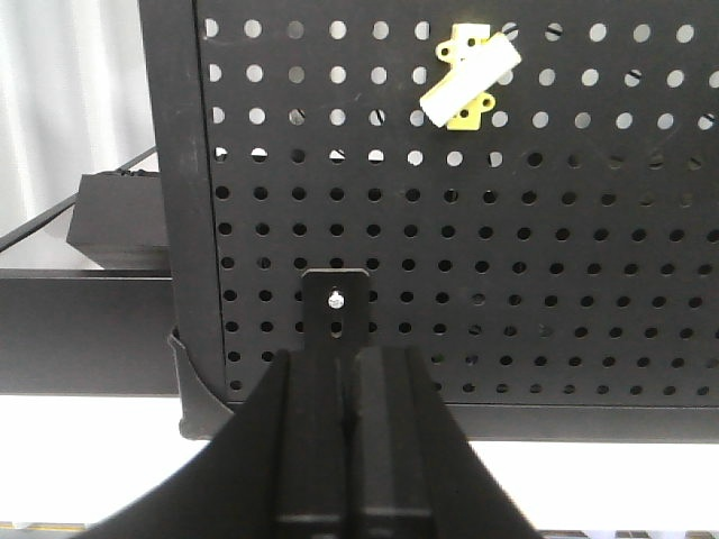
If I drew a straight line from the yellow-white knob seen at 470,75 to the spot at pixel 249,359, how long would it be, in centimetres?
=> 15.8
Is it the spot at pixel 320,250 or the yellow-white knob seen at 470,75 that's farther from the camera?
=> spot at pixel 320,250
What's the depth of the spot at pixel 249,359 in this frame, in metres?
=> 0.260
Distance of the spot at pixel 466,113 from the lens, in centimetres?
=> 21.2
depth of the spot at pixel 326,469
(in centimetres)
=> 7.5
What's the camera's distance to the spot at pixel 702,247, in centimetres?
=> 23.6
